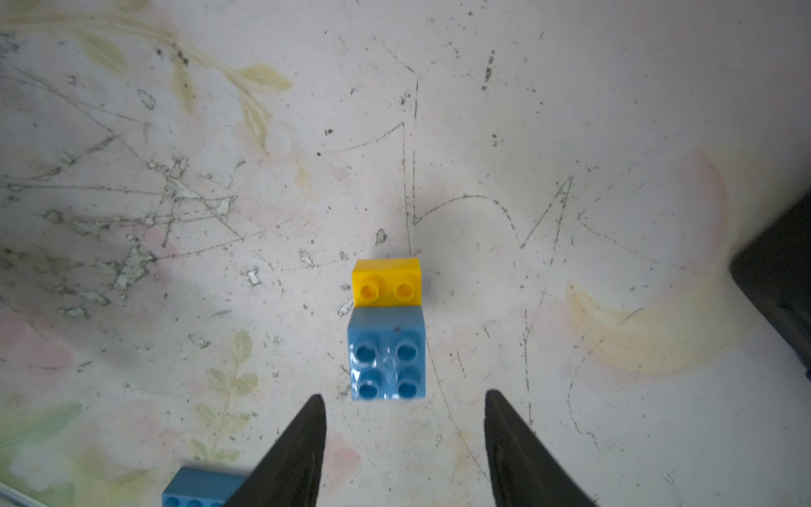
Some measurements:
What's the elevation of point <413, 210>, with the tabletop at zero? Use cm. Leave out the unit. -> 0.0
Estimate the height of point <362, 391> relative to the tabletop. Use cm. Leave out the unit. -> 8.1
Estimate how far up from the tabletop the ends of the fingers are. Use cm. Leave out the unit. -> 10.0
